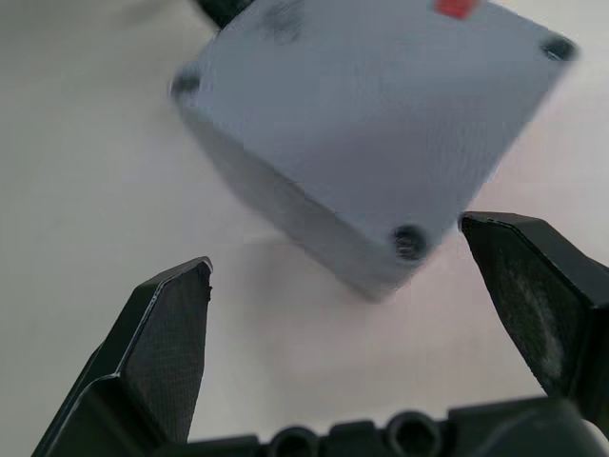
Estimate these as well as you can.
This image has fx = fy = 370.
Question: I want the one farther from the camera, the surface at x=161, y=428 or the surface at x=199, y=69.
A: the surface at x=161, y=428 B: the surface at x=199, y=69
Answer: B

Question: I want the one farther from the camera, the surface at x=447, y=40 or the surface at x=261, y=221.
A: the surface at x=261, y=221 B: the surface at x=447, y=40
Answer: A

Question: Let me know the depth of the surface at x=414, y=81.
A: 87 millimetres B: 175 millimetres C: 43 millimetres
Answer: A

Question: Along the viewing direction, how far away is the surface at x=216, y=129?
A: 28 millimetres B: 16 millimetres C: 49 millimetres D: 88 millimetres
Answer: D

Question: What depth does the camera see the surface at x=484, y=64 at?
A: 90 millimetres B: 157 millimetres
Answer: A

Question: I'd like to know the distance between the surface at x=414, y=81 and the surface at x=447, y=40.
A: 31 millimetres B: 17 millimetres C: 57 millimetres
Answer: B

